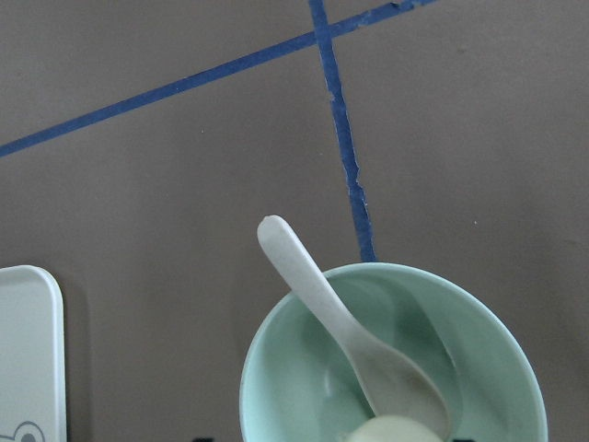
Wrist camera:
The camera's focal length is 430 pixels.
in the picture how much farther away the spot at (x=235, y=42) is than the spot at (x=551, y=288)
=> 79 mm behind.
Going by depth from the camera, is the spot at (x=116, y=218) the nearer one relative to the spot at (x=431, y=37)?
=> no
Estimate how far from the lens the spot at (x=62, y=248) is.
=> 335 mm.
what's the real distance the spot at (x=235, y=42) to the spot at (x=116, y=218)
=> The distance is about 157 mm.
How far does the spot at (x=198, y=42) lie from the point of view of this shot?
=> 316 mm from the camera.
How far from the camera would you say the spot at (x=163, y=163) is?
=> It's 314 mm away.
